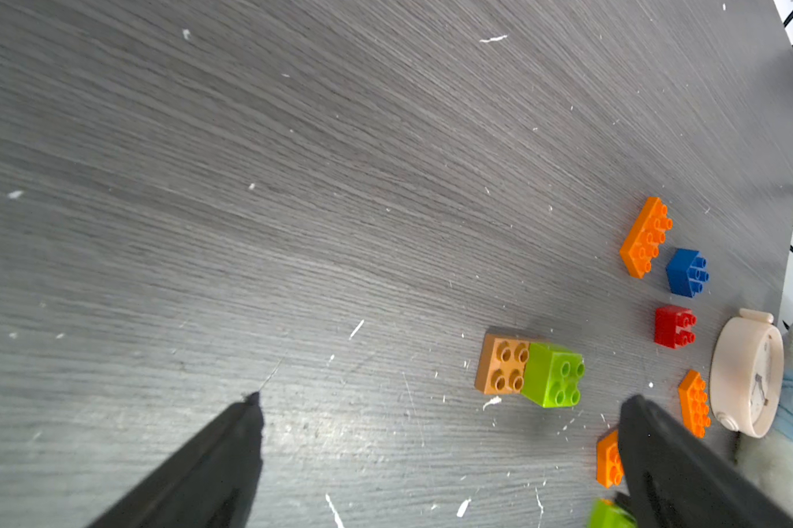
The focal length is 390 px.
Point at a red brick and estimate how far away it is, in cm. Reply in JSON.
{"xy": [675, 326], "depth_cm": 35.7}
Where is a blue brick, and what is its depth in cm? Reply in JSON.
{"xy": [687, 272], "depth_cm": 36.6}
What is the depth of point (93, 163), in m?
0.13
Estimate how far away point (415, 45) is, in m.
0.20
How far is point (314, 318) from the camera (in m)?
0.18
